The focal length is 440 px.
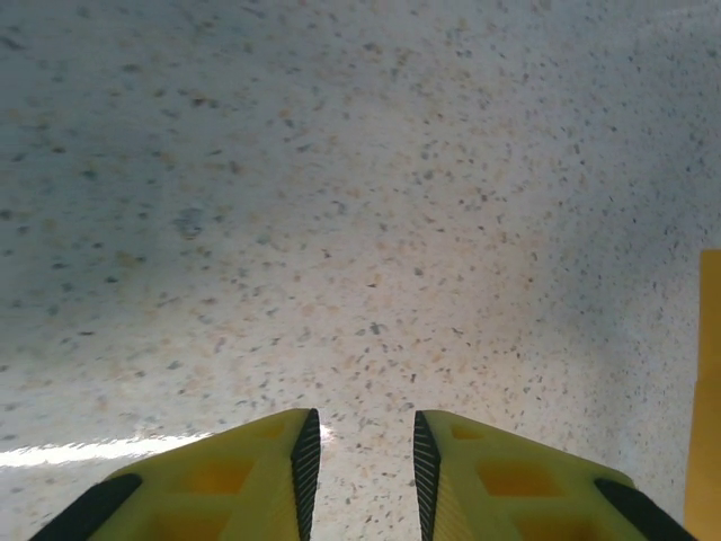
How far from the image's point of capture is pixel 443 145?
158mm

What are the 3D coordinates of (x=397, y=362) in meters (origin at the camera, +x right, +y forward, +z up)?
(0.014, 0.166, -0.035)

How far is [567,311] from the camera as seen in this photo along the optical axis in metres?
0.214

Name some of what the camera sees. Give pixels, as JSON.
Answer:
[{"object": "paper plane", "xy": [710, 383]}]

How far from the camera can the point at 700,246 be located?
0.892ft

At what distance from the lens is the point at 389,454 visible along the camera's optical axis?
0.569 ft

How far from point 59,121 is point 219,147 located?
37 millimetres

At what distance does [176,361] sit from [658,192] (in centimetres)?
25.1

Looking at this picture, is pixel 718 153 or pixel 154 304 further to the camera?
pixel 718 153

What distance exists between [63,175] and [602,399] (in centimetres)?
27.1

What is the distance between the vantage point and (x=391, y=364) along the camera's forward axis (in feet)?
0.542

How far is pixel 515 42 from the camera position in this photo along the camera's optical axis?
166 millimetres

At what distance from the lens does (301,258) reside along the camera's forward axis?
0.139 meters

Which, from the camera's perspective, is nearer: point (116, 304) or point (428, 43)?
point (116, 304)

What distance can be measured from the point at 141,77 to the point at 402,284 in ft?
0.337

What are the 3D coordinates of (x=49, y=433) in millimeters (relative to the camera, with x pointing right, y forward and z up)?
(-81, 113, -42)

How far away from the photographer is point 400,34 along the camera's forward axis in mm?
141

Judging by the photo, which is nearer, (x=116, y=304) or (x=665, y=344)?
(x=116, y=304)
